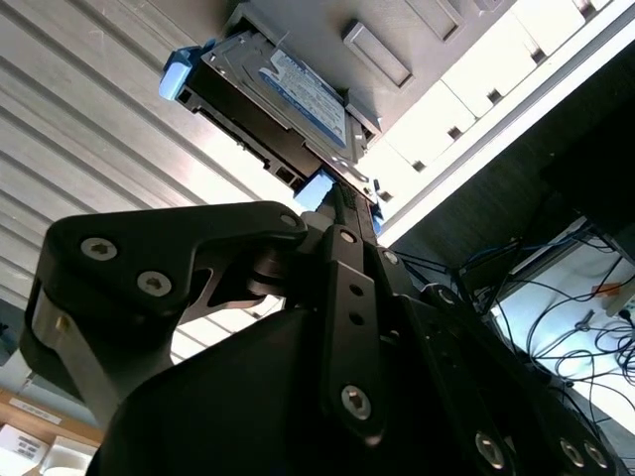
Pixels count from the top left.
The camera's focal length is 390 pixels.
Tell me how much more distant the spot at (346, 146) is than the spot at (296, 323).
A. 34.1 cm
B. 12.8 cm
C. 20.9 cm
B
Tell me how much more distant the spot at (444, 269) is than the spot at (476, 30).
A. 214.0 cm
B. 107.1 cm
B
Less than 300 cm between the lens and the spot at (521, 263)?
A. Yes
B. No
A
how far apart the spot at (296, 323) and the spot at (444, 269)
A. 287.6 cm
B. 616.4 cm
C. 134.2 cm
C
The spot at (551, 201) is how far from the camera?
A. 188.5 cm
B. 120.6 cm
B
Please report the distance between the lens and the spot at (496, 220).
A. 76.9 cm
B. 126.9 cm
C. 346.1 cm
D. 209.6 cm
B
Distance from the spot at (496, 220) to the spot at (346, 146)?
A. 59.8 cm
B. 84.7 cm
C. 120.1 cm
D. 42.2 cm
C
